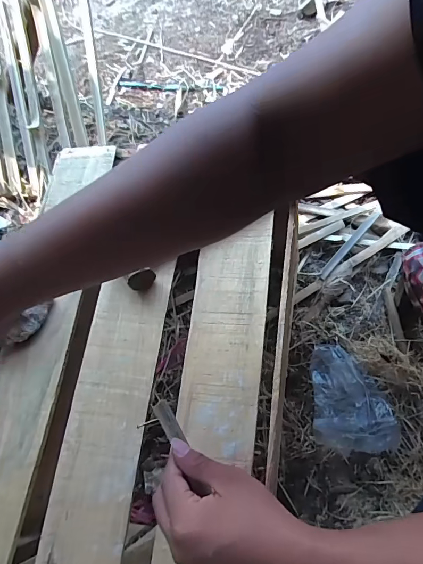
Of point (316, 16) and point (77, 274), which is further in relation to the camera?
point (316, 16)

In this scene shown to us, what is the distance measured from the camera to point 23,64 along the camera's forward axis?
873 millimetres

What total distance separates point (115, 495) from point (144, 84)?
1.093 m

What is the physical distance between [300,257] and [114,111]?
0.674 m

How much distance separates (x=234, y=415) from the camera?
384mm

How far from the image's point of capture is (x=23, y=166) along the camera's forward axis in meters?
1.045

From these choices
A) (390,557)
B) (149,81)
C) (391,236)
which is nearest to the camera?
(390,557)

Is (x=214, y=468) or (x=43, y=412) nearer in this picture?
(x=214, y=468)

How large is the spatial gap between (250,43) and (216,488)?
49.08 inches

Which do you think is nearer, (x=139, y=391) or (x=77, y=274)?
(x=77, y=274)

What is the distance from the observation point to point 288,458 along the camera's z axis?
2.132 feet

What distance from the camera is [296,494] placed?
622 mm

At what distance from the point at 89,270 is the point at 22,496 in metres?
0.288

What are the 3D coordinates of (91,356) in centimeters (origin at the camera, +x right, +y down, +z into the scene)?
(-14.2, 9.1, 44.1)

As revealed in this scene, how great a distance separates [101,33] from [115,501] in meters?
1.341

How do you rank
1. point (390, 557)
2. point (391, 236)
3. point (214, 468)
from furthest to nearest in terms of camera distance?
1. point (391, 236)
2. point (214, 468)
3. point (390, 557)

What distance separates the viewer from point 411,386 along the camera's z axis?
58.2 cm

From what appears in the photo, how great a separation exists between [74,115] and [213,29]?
57.4 centimetres

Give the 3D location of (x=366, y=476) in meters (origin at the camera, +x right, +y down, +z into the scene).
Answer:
(0.285, 0.357, 0.608)

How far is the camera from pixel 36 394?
0.443 metres

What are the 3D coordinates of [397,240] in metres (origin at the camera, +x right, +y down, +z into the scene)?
(0.399, -0.086, 0.744)

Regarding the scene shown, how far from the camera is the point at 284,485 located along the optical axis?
0.633m

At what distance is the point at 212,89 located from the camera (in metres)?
1.078
